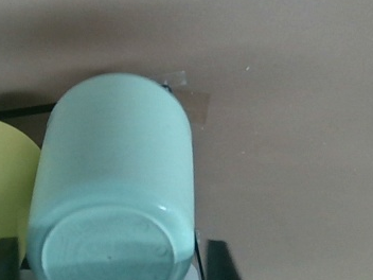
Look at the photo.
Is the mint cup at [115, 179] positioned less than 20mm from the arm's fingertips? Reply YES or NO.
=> NO
